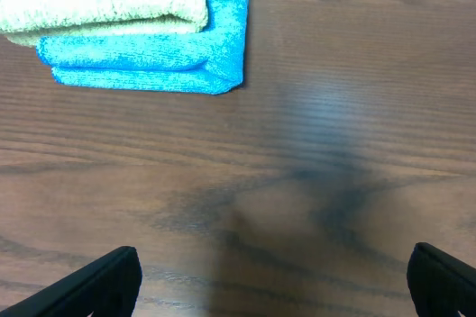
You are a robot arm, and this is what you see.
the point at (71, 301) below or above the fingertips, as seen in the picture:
below
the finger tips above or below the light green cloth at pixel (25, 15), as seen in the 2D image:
below
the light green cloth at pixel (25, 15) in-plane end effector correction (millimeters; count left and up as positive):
(162, 71)
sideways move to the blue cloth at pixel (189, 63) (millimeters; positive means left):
58
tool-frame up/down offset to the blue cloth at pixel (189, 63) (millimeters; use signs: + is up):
38
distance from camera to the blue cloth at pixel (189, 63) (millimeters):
215
